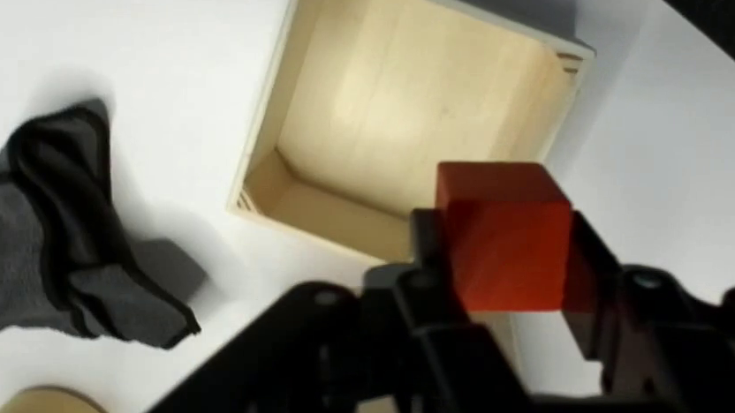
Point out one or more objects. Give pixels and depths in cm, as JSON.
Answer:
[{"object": "orange block", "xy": [507, 250], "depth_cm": 15.7}]

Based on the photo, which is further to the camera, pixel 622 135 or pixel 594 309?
pixel 622 135

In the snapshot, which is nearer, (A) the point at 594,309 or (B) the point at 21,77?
(A) the point at 594,309

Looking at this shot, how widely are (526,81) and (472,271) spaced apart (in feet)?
0.667

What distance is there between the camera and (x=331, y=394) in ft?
0.395

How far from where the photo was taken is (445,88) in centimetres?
34.2

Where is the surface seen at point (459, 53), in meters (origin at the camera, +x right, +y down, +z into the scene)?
(0.048, -0.080, 0.334)

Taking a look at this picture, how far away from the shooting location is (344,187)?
0.371m

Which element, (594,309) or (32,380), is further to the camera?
(32,380)

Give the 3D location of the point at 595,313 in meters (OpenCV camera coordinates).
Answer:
(0.048, 0.022, 0.136)

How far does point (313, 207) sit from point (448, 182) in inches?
7.37

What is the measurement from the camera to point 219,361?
4.08 inches

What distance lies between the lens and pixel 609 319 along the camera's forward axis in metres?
0.130

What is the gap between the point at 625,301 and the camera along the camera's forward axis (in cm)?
12.2

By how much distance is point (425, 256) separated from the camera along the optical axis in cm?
14.2

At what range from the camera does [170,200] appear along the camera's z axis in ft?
1.272

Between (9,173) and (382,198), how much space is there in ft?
0.666

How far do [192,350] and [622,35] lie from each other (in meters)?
0.319
